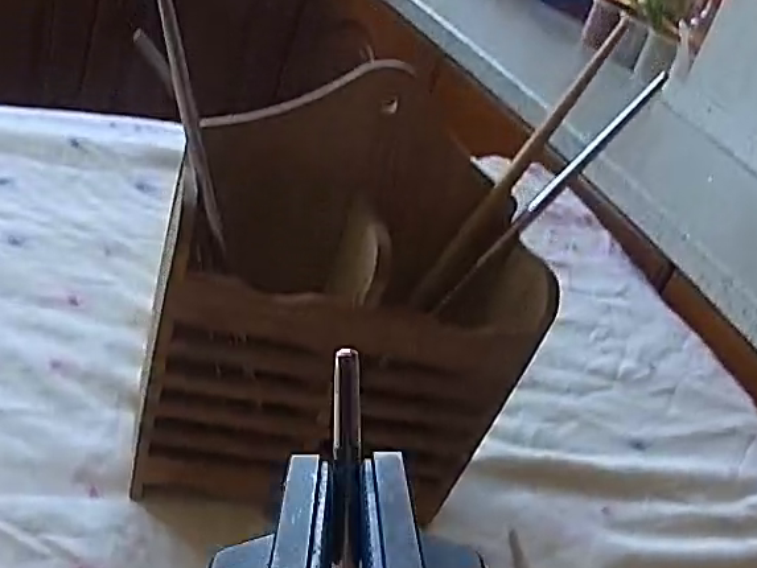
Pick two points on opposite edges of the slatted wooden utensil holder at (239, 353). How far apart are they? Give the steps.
Actual span: about 14.8 cm
Edge pixels: (161, 269), (556, 309)
Span in pixels = sqrt((556 - 161)^2 + (309 - 269)^2) = 397 px
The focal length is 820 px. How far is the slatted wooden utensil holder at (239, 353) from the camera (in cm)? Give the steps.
Depth = focal length * actual span / span in pixels = 820 * 14.8 / 397 = 30.6 cm
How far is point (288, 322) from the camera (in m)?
0.290
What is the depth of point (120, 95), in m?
1.384
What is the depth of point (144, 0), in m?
1.293
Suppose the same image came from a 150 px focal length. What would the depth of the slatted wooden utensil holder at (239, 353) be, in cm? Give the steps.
Depth = focal length * actual span / span in pixels = 150 * 14.8 / 397 = 5.6 cm
